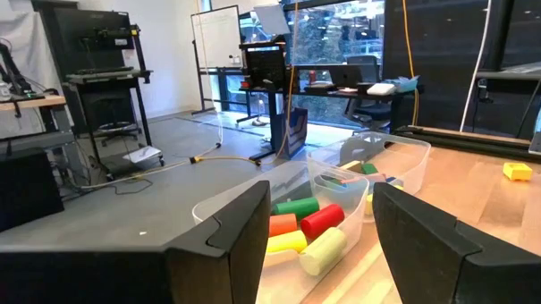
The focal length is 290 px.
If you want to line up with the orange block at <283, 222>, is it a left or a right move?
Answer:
Left
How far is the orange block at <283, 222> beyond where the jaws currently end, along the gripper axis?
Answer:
About 225 mm
